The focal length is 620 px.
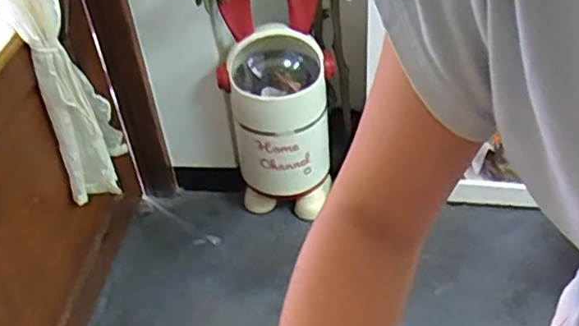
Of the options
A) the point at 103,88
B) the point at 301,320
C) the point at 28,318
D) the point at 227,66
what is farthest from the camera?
the point at 103,88

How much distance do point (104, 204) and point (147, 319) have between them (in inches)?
13.14

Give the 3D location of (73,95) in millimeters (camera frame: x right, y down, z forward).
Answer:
(-489, -152, 1413)

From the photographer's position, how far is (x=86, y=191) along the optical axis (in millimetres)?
1493

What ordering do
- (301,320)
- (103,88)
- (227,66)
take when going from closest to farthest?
(301,320) → (227,66) → (103,88)

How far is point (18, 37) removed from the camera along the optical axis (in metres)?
1.272

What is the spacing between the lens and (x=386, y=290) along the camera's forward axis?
401mm

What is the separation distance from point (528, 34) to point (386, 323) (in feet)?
0.725

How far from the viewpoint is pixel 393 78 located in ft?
1.152

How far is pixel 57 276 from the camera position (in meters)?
1.489

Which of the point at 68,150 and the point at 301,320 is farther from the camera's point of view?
the point at 68,150

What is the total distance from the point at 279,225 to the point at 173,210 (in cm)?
39.5

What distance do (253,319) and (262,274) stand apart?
13.6cm

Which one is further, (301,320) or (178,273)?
(178,273)

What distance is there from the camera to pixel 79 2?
1.348 meters

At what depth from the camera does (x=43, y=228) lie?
1448 mm

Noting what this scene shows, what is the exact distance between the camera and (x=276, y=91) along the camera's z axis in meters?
1.529

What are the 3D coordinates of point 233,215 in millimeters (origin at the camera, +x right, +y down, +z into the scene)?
(-177, 167, 1977)

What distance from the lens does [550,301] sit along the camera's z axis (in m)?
1.662

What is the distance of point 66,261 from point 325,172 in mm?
716

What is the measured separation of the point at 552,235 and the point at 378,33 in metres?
0.797

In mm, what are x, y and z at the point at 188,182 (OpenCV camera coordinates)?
(-328, 64, 2021)

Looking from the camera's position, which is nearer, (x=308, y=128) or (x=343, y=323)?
(x=343, y=323)
